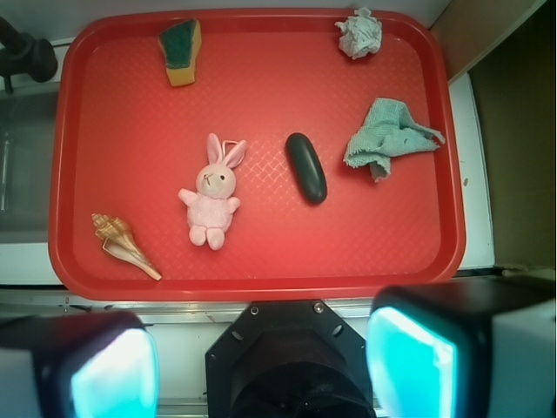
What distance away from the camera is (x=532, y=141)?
261mm

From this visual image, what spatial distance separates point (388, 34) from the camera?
12.90 inches

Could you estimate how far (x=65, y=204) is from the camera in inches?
11.66

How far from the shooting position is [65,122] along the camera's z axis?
301 mm

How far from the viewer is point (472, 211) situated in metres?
0.32

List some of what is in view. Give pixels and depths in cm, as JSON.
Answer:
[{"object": "tray", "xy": [61, 174], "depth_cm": 29.3}]

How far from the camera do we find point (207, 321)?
0.990 feet

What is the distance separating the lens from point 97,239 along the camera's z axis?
300mm

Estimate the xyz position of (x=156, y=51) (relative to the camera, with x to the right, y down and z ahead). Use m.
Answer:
(-0.126, -0.187, 0.322)

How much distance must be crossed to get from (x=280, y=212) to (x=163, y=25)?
10.09 inches

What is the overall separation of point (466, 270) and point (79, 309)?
435 mm

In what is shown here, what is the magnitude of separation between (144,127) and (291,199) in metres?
0.18

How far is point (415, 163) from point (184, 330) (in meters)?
0.31

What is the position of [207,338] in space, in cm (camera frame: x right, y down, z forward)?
(-6.0, 13.2, 30.1)

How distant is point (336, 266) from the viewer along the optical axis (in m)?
0.30
